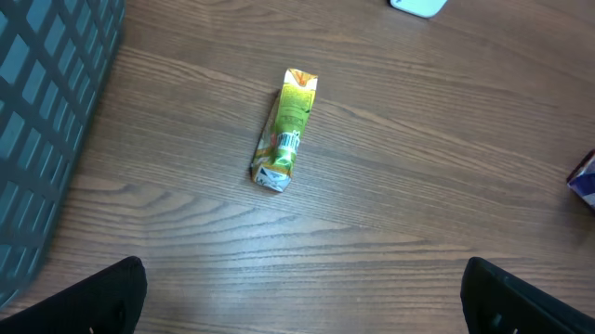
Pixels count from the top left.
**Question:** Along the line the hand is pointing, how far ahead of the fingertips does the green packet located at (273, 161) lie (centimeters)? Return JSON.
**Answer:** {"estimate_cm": 20.8}

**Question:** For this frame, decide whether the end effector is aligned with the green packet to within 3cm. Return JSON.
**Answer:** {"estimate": false}

